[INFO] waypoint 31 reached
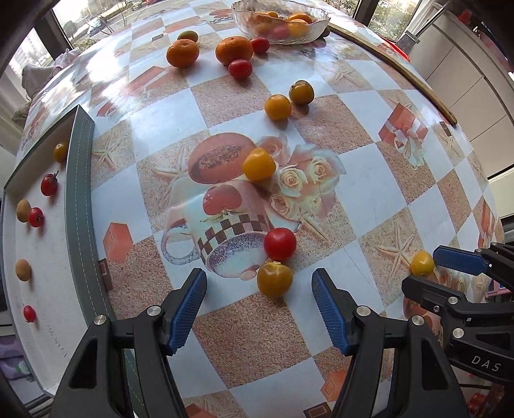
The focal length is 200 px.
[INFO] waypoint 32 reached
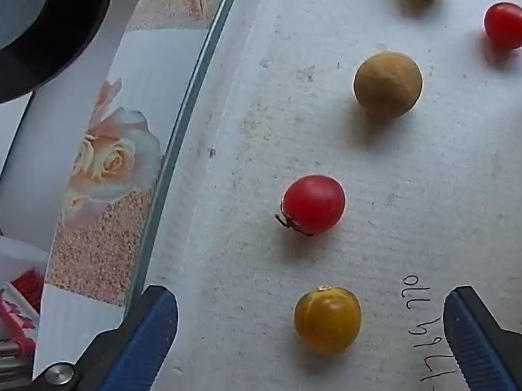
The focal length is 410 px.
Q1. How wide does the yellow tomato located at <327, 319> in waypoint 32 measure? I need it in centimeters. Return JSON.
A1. {"result_cm": 2.2}

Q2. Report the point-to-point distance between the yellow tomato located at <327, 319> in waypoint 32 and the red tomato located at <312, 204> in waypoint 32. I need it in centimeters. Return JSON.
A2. {"result_cm": 3.7}

